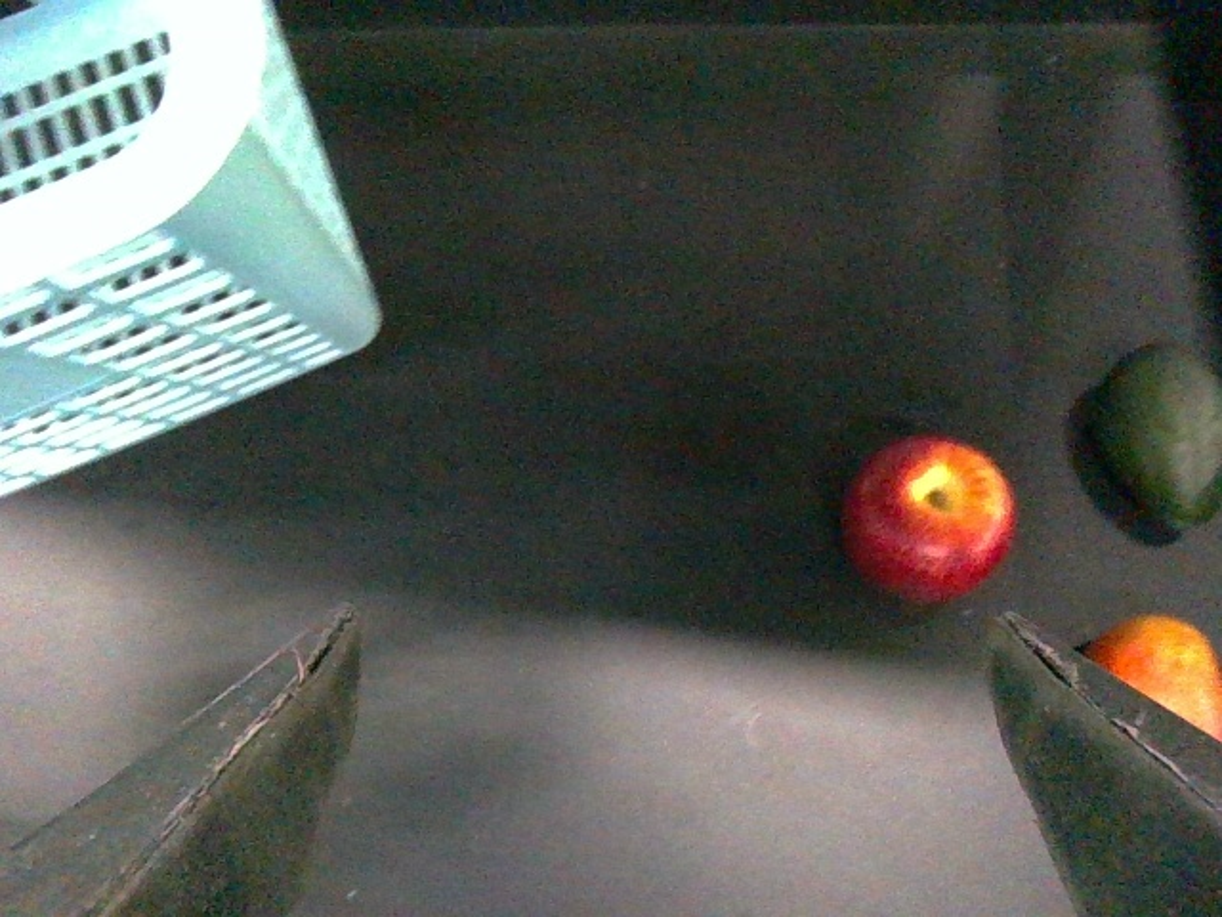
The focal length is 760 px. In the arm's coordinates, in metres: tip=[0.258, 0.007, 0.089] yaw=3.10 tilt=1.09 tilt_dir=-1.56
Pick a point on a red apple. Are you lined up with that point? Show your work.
Red apple: at (927, 520)
Spot straight below the gripper: (684, 861)
Error right in the image ≈ 0.123 m
Error up in the image ≈ 0.142 m
Image right, in the arm's axes = (cos(yaw), sin(yaw)) = (cos(3.10), sin(3.10)) = (-0.999, 0.042)
Image up, in the arm's axes = (-sin(yaw), cos(yaw)) = (-0.042, -0.999)
Move = error right × image right + error up × image up = 0.123 × (-0.999, 0.042) + 0.142 × (-0.042, -0.999) = (-0.129, -0.137) m
Goal = tip + move = (0.258, 0.007) + (-0.129, -0.137) = (0.129, -0.130) m
Length of the move = √((-0.129)² + (-0.137)²) = 0.188 m
Lined up (within 0.02 m)? 0.188 ≥ 0.02, so no
